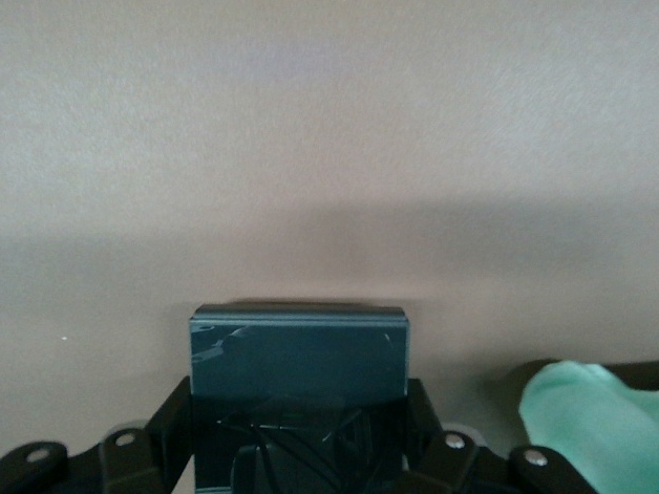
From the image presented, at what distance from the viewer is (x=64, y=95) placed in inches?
5.69

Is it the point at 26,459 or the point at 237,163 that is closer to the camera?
the point at 26,459

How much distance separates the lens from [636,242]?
0.160 meters

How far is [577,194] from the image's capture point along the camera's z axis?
0.156 meters

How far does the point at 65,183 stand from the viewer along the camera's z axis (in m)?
0.149

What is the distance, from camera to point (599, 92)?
150 mm

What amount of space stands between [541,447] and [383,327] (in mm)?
53

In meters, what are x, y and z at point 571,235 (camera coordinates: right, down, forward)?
(0.096, -0.005, 0.159)

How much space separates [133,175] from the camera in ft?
0.492

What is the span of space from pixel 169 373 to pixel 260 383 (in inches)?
1.99

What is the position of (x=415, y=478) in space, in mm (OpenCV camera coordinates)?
(19, 51, 89)

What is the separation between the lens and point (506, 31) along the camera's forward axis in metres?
0.146

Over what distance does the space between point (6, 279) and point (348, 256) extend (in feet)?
0.430

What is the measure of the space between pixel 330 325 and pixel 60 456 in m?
0.081

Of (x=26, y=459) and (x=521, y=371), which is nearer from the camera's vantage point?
(x=26, y=459)

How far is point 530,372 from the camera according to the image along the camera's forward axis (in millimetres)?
168

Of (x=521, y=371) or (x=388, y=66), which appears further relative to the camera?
(x=521, y=371)
